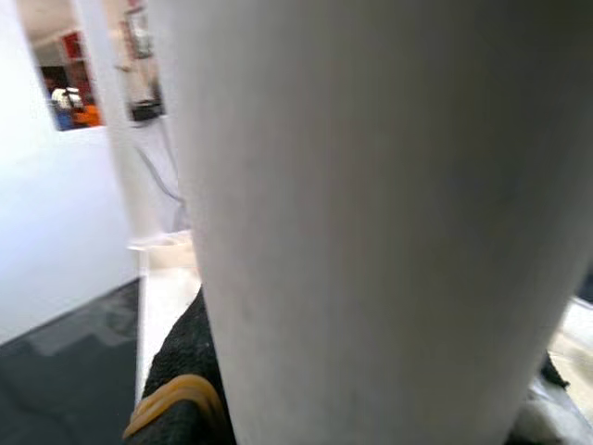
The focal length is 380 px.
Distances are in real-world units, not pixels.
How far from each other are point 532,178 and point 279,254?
33 millimetres

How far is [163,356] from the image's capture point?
0.07m

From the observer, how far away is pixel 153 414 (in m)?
0.06

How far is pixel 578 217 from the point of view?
0.160ft

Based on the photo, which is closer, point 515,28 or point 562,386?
point 515,28

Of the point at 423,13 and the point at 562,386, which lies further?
the point at 562,386

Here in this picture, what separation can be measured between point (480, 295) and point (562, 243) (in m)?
0.01

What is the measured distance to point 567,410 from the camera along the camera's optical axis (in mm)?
64

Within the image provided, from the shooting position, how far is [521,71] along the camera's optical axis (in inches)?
1.57

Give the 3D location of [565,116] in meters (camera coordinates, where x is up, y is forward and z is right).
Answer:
(0.012, 0.042, 0.031)

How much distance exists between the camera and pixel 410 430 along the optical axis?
63 mm

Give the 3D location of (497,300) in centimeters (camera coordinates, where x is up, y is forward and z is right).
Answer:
(-1.1, 5.1, 2.8)

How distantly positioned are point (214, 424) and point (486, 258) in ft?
0.18

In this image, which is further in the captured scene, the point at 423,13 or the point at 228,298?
the point at 228,298

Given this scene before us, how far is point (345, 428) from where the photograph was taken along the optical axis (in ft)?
0.21

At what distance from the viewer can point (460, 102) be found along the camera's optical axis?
0.04 metres

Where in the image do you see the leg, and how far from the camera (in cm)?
[372, 213], 4.7 cm
